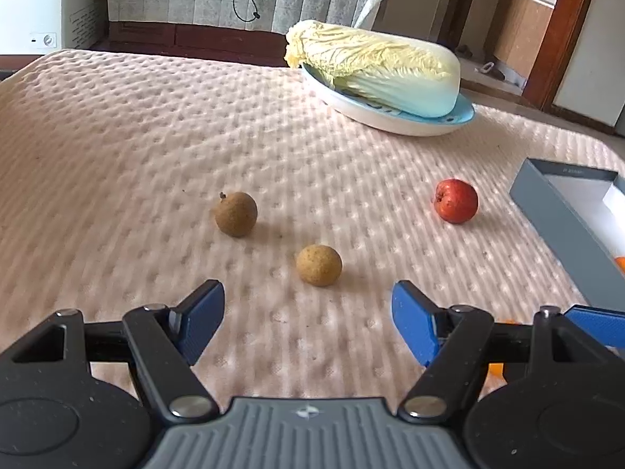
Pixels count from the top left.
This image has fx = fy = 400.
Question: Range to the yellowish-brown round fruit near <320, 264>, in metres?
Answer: ~0.211 m

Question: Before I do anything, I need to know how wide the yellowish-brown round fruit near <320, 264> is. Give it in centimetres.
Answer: ~2.5 cm

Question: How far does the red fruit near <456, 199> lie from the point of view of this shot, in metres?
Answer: ~0.277 m

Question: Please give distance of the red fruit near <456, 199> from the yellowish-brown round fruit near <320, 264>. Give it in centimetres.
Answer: ~12.6 cm

